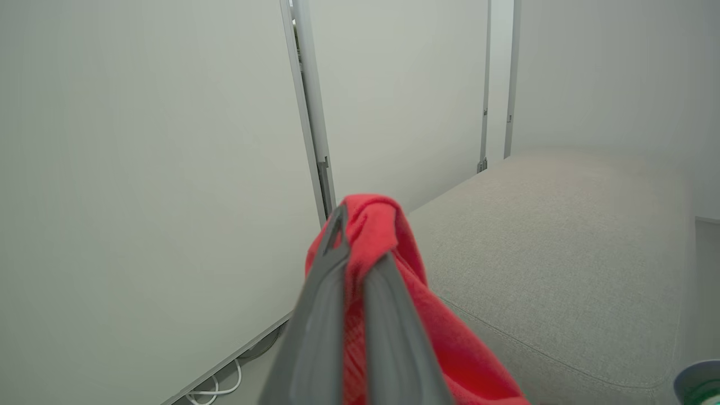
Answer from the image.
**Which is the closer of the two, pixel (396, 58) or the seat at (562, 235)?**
the seat at (562, 235)

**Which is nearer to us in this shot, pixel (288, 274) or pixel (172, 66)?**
pixel (172, 66)

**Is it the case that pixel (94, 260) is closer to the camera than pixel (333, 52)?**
yes

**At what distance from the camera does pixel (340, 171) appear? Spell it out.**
eight hundred fifty-one millimetres

